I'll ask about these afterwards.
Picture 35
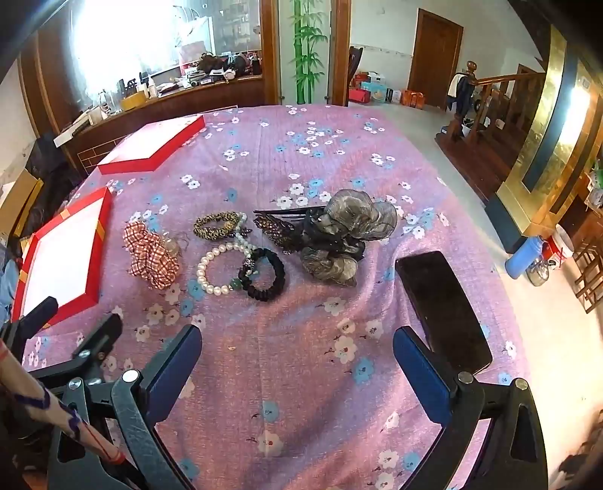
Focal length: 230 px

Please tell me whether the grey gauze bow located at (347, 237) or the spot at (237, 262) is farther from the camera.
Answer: spot at (237, 262)
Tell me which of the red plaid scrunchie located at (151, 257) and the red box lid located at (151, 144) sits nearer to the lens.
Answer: red plaid scrunchie
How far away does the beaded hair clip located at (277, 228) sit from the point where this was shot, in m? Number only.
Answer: 0.262
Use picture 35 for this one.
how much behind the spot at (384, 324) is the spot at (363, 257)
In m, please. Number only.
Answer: 0.048
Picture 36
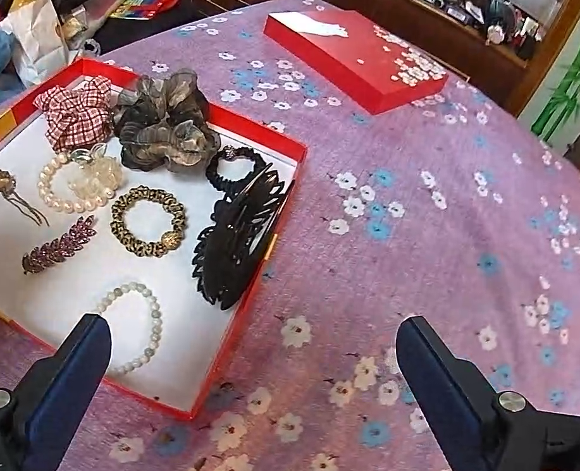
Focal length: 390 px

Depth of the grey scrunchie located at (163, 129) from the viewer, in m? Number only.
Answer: 0.280
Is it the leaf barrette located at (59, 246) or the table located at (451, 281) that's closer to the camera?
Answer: leaf barrette
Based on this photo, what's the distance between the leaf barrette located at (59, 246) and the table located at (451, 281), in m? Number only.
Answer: 0.344
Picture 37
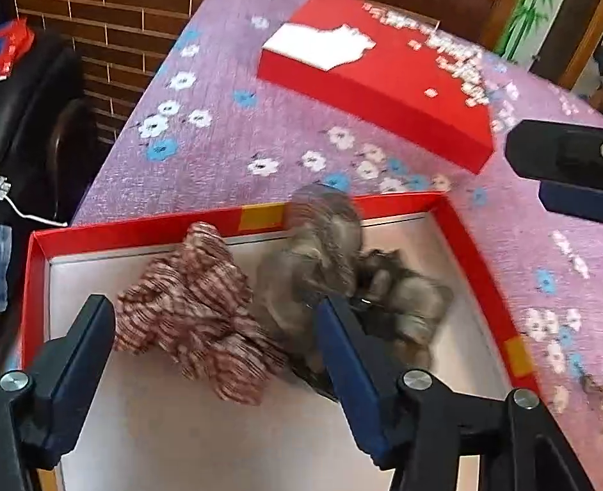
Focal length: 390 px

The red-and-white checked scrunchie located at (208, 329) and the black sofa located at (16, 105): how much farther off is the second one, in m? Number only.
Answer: 0.399
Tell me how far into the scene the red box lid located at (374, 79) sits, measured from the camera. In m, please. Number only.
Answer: 0.328
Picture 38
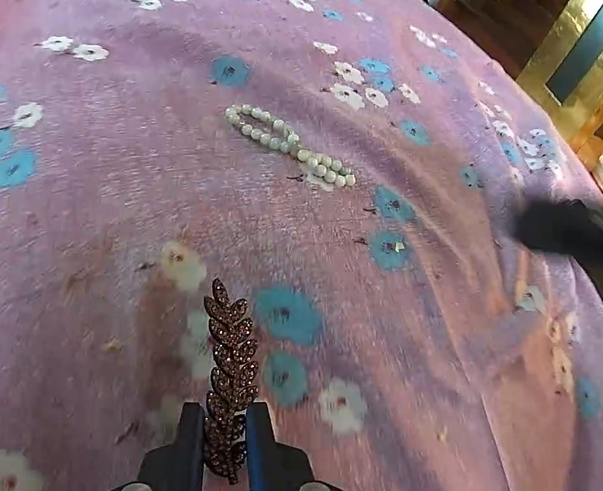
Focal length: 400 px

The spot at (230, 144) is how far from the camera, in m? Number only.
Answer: 0.196
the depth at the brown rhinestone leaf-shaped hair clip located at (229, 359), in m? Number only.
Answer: 0.129
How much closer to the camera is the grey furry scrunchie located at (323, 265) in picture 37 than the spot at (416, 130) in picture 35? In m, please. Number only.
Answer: 2.163
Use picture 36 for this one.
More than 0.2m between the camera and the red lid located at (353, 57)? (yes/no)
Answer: yes
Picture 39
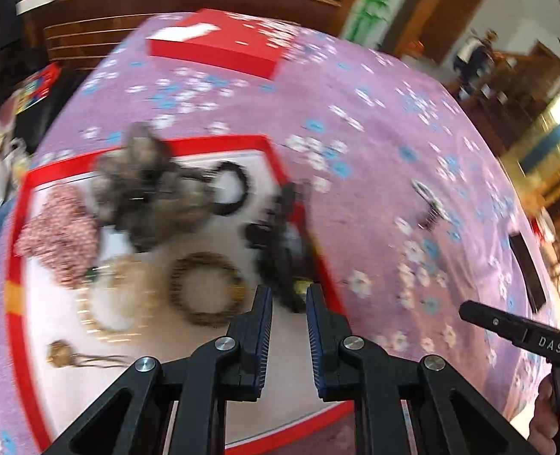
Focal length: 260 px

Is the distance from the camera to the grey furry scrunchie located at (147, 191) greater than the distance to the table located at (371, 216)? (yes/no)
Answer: no
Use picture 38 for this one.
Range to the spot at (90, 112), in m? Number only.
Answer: 0.184
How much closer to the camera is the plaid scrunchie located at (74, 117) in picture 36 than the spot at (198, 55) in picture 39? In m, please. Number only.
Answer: 0.063
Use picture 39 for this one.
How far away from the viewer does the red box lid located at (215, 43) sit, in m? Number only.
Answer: 0.343
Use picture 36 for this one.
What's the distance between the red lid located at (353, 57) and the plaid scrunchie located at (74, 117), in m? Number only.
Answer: 0.394
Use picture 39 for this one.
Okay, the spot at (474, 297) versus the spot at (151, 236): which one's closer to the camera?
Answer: spot at (151, 236)
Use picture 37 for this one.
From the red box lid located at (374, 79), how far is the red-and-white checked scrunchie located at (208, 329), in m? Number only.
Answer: 0.267
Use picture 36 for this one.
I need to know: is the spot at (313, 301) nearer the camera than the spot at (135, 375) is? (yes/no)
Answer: no
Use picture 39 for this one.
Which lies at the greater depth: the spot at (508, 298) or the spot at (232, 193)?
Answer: spot at (508, 298)
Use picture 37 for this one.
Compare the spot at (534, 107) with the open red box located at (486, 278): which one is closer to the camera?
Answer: open red box located at (486, 278)
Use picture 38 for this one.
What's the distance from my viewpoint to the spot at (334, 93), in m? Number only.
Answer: 0.256
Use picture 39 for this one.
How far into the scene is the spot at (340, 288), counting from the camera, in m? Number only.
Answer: 0.229
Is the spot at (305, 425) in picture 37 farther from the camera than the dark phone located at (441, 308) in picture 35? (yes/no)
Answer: no
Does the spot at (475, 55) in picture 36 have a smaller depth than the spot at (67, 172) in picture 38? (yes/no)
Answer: no
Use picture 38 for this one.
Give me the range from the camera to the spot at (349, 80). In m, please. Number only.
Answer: 0.273
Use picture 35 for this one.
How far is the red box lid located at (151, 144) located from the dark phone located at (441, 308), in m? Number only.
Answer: 0.637
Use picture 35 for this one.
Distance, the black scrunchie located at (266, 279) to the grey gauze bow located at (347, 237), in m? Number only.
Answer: 0.099
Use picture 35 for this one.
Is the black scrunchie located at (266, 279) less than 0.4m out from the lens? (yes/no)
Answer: yes
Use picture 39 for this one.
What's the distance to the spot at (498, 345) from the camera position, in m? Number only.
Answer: 0.235
